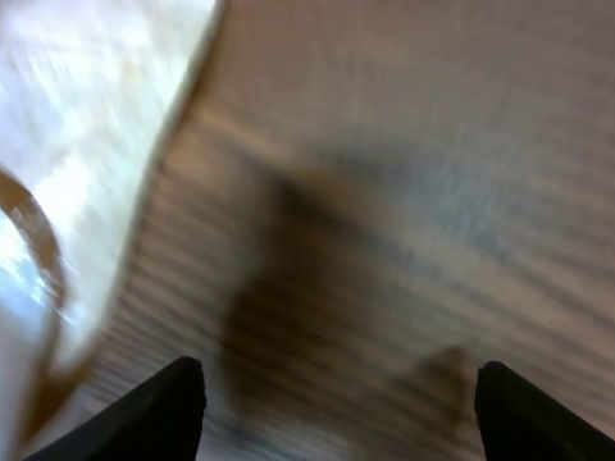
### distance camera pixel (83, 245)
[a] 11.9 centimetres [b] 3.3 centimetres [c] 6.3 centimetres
a

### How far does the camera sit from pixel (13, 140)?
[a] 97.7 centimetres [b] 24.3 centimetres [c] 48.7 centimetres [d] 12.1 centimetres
d

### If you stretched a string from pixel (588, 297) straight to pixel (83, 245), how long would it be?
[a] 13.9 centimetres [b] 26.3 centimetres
a

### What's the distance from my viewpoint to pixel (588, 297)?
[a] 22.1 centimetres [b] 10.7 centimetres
b

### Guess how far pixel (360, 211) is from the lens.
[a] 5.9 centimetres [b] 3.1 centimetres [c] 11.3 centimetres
c

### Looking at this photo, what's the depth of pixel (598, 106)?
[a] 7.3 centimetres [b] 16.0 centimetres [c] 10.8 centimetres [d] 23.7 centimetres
c

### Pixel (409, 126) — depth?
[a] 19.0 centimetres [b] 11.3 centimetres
b

